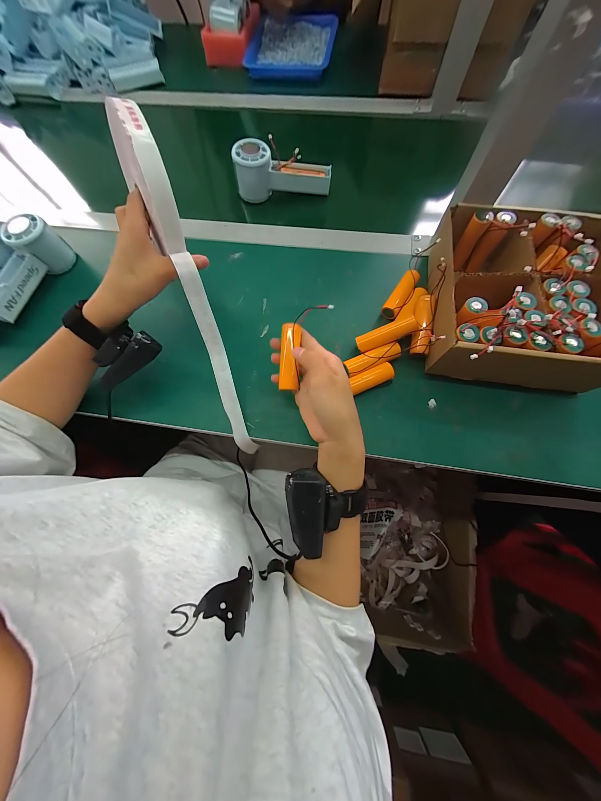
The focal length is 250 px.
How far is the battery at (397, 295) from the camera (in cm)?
34.1
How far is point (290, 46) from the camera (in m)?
0.533
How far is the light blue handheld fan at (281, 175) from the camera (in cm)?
40.5
